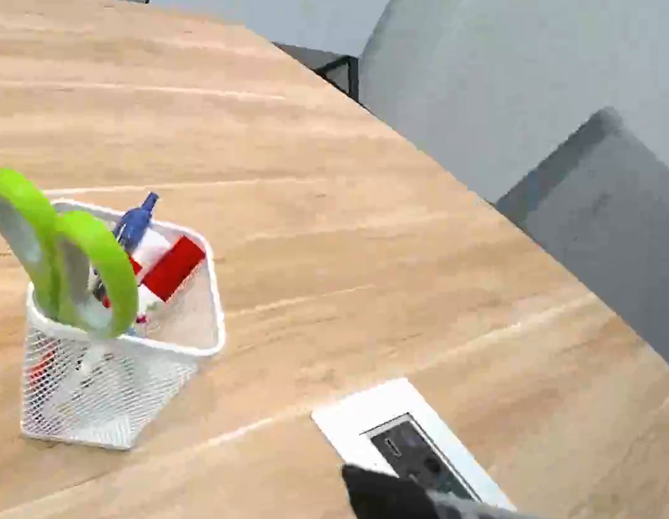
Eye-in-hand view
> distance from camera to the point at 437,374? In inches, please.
22.4 inches
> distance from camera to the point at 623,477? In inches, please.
23.6 inches
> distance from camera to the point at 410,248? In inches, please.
28.9 inches
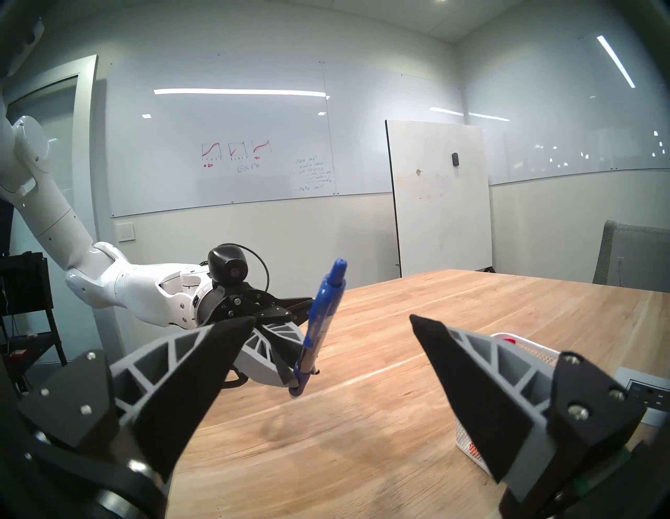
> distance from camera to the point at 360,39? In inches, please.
85.1 inches
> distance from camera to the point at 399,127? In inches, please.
81.1 inches
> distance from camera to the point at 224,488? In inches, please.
8.4 inches
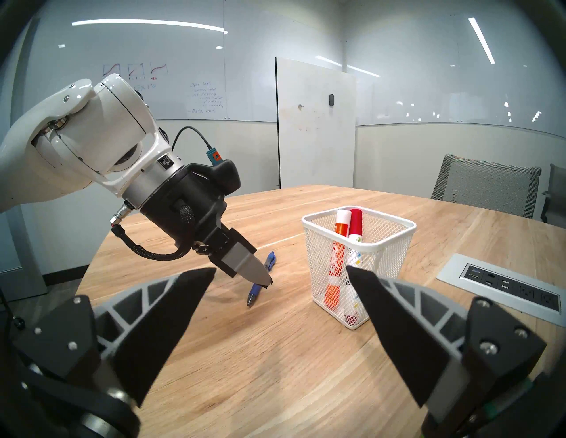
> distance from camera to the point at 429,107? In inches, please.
80.5 inches
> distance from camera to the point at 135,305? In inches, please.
2.8 inches
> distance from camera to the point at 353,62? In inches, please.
102.2 inches
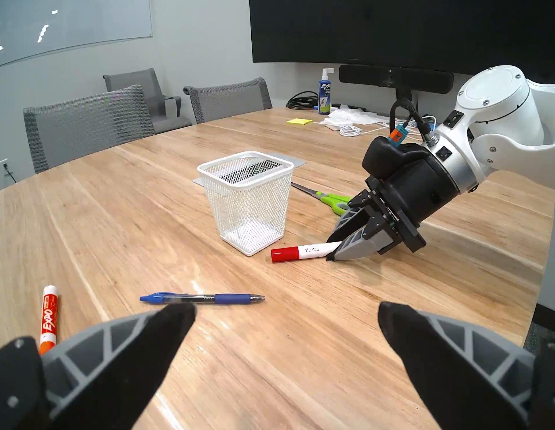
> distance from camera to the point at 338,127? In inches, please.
37.8 inches
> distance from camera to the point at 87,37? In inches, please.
76.3 inches
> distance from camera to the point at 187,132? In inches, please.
39.4 inches
